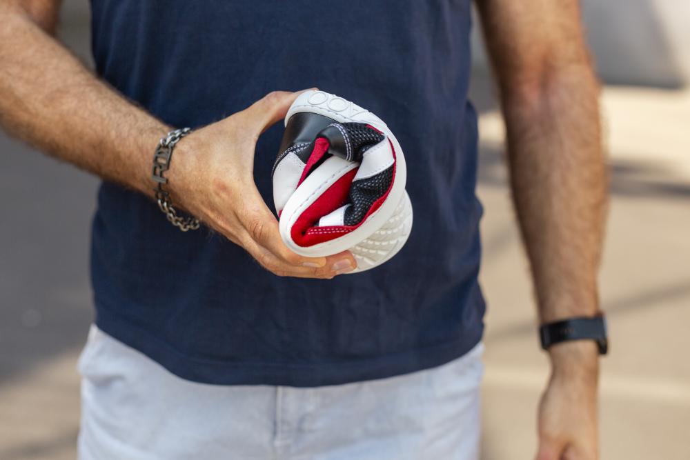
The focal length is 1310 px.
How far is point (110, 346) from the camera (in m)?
1.137
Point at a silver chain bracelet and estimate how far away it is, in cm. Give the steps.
Position in the image: (162, 180)
Opposite edges: (168, 133), (174, 225)
Span in pixels = √((174 - 168)² + (225 - 133)²) = 92 px
Physical span ≈ 7.0 cm
Depth = focal length × physical span / span in pixels = 1310 × 7.0 / 92 = 99.7 cm
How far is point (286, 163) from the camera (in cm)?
89.8
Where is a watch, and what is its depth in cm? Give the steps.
Position in the image: (576, 332)
Opposite edges: (539, 332), (606, 331)
Span in pixels = √((606 - 539)² + (332 - 331)²) = 67 px
Physical span ≈ 6.5 cm
Depth = focal length × physical span / span in pixels = 1310 × 6.5 / 67 = 127.1 cm
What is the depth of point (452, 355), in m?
1.169
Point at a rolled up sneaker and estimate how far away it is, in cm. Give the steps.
Position in the image: (340, 183)
Opposite edges: (311, 90), (369, 268)
Span in pixels = √((369 - 311)² + (268 - 90)²) = 187 px
Physical span ≈ 12.8 cm
Depth = focal length × physical span / span in pixels = 1310 × 12.8 / 187 = 89.7 cm
